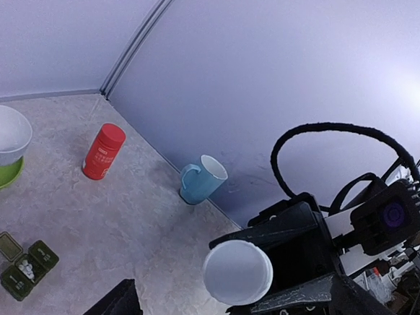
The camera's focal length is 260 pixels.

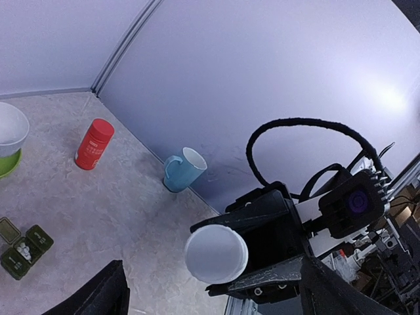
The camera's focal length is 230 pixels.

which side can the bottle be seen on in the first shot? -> Left
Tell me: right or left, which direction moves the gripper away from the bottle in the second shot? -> Right
